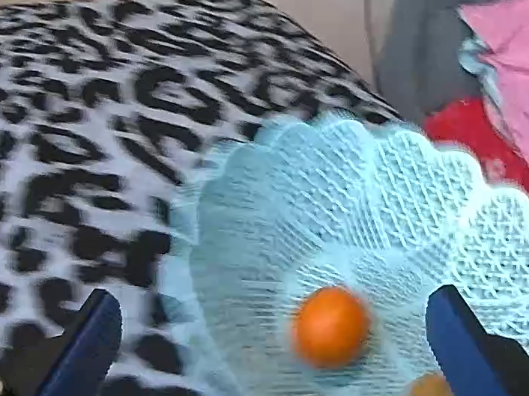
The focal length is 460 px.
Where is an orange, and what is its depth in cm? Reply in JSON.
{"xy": [330, 329], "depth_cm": 19.4}
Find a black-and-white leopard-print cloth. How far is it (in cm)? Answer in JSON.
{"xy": [1, 159], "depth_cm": 26.3}
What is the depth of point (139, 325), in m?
0.208
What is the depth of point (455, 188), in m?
0.279
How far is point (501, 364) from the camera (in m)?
0.078
